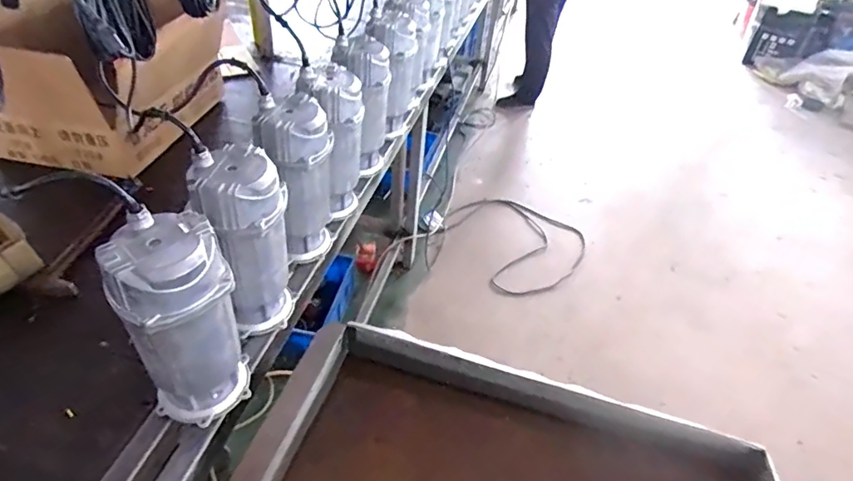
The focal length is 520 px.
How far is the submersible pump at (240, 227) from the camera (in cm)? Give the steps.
Endpoints: (206, 149), (277, 329)
True span ≈ 30.2 cm
Span in pixels = √((277 - 206)² + (329 - 149)²) = 193 px
Depth = focal length × true span / span in pixels = 520 × 30.2 / 193 = 81.4 cm
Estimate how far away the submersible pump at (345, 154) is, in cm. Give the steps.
Endpoints: (311, 65), (351, 213)
True span ≈ 30.8 cm
Span in pixels = √((351 - 311)² + (213 - 65)²) = 153 px
Depth = focal length × true span / span in pixels = 520 × 30.8 / 153 = 104.7 cm
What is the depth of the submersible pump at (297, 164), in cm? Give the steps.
Endpoints: (285, 96), (325, 253)
True span ≈ 29.7 cm
Span in pixels = √((325 - 285)² + (253 - 96)²) = 162 px
Depth = focal length × true span / span in pixels = 520 × 29.7 / 162 = 95.3 cm
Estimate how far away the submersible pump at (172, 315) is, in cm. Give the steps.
Endpoints: (137, 212), (225, 413)
True span ≈ 29.1 cm
Span in pixels = √((225 - 137)² + (413 - 212)²) = 219 px
Depth = focal length × true span / span in pixels = 520 × 29.1 / 219 = 69.1 cm
